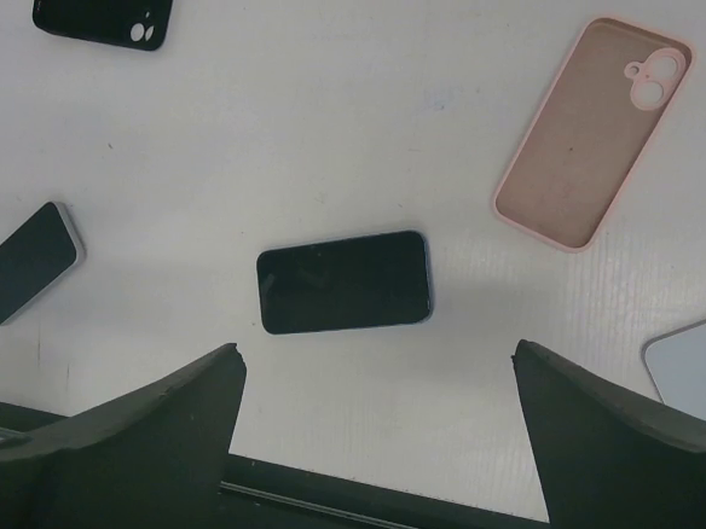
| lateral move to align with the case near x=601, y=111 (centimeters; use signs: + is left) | -15 |
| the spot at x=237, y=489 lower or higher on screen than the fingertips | lower |
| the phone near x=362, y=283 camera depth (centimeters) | 37 |
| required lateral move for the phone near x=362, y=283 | left |
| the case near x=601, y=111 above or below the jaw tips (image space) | above |
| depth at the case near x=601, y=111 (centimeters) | 32 |
